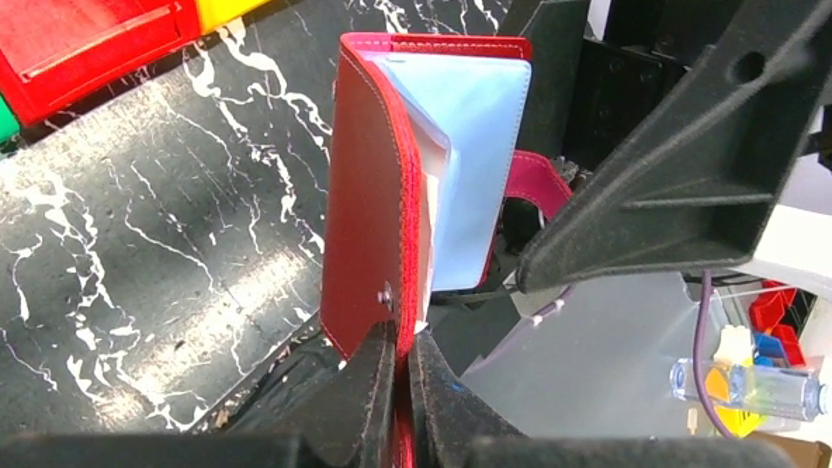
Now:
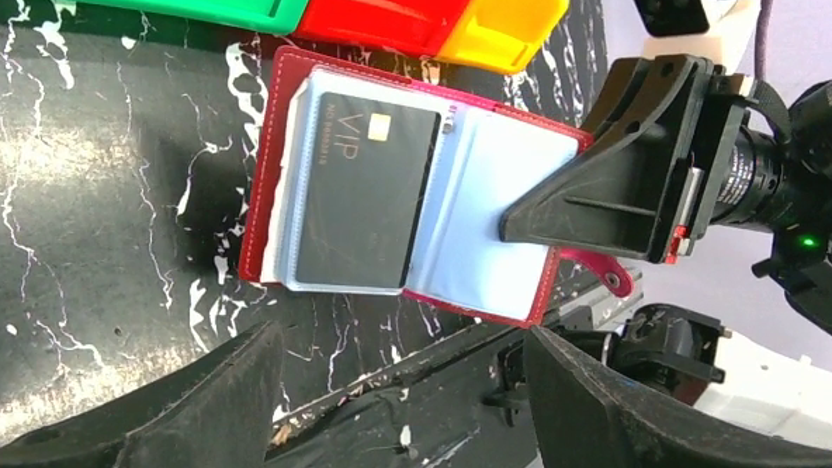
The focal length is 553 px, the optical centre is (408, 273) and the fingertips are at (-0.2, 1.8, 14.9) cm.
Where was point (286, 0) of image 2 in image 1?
out of view
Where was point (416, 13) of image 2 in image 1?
[143, 18]
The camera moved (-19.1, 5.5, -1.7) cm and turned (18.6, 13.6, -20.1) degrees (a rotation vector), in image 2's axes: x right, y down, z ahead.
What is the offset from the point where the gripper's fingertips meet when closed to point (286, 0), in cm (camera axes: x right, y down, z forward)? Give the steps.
Match in image 1: out of view, so can't triangulate
Depth ≈ 26.1 cm
Right of the camera ≈ -5.9 cm
Down from the camera ≈ -13.0 cm
Offset = (right, down, depth) − fingertips = (-5.9, -13.0, 26.1) − (-0.2, 1.8, 14.9) = (-5.7, -14.8, 11.2) cm
Between the fingers? no
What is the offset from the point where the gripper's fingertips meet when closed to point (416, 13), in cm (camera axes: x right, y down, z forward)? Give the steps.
Match in image 1: (143, 18)
Lens distortion: small
With the camera's turn undone = (143, 18) rotated by (-18.6, -13.6, 20.1) degrees = (86, 97)
Parallax in x = 86 − 416 = -330 px
Pixels from centre = 86 − 408 = -322 px
Depth = (focal length × move right − pixels from centre × move ahead) / parallax = (553 × (-19.1) − (-322) × (-1.7)) / (-330) = (-10562.3 − 547.4) / (-330) = -11109.7 / (-330) = 33.7 cm
Right of the camera = (x − centre x) × depth / focal length = (416 − 408) × 33.7 / 553 = 0.5 cm
Down from the camera = (y − centre y) × depth / focal length = (13 − 273) × 33.7 / 553 = -15.8 cm
Offset = (right, down, depth) − fingertips = (0.5, -15.8, 33.7) − (-0.2, 1.8, 14.9) = (0.7, -17.6, 18.8) cm
Between the fingers? no
